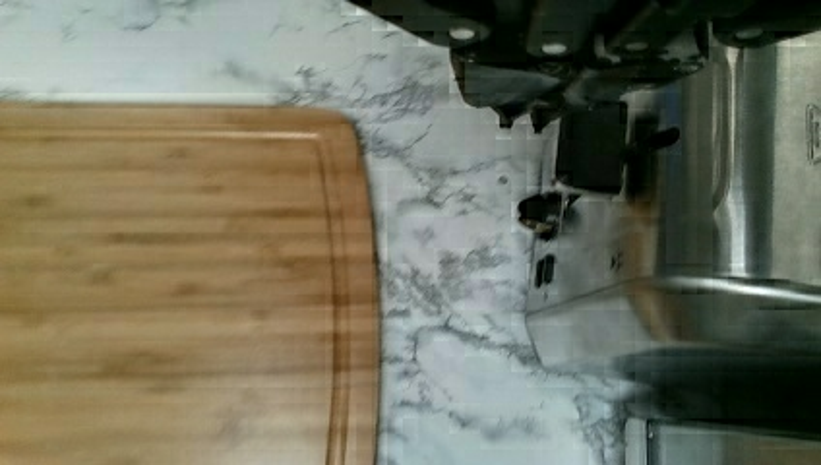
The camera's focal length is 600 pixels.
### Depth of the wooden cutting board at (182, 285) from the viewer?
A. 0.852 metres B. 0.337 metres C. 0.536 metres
B.

